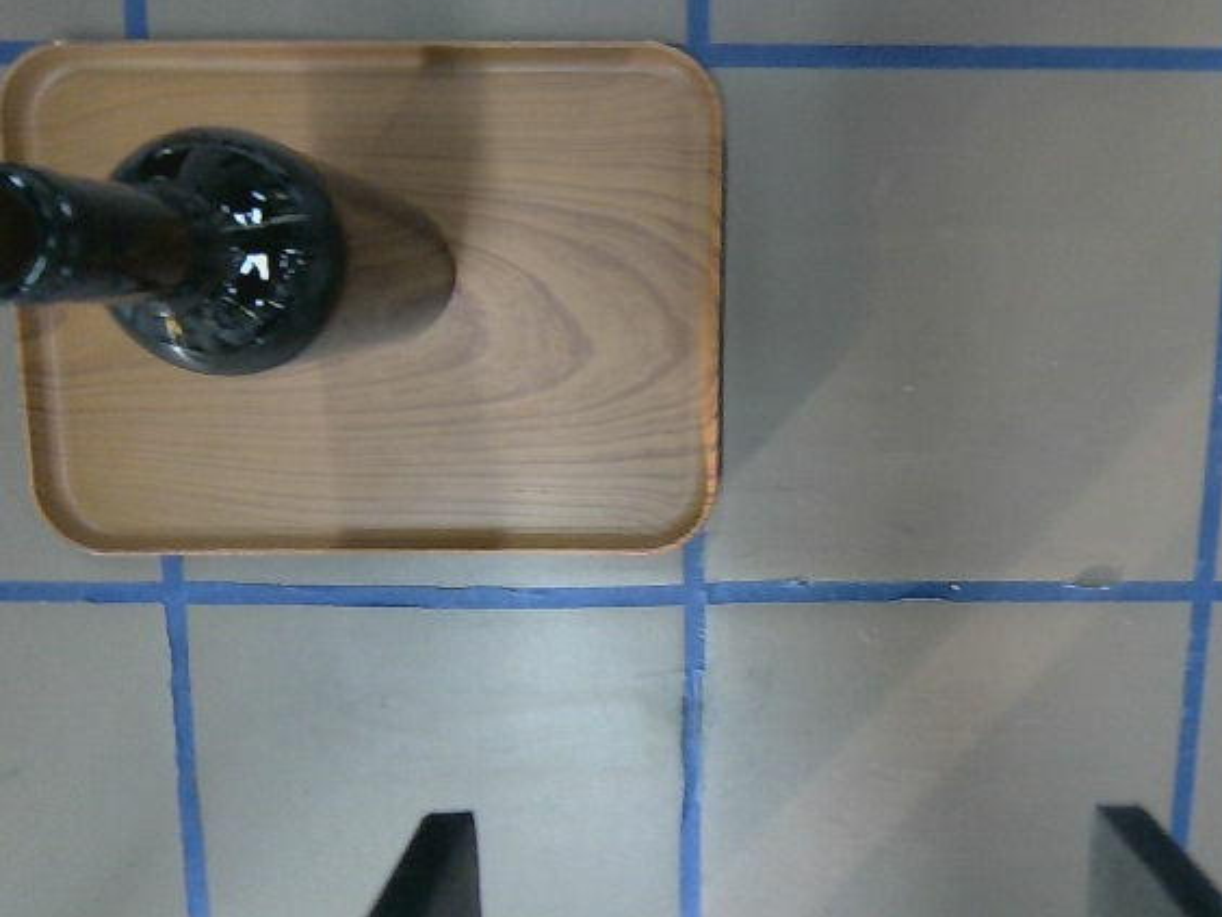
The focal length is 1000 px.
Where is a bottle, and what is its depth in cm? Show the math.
Pixel: (239, 256)
Edges: (227, 131), (227, 373)
Size in the image = 373 - 131 = 242 px
Real size ~ 6.9 cm
Distance = focal length * real size / size in the image = 1000 * 6.9 / 242 = 28.5 cm
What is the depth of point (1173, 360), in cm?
45.9
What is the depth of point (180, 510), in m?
0.460
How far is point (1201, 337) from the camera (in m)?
0.457
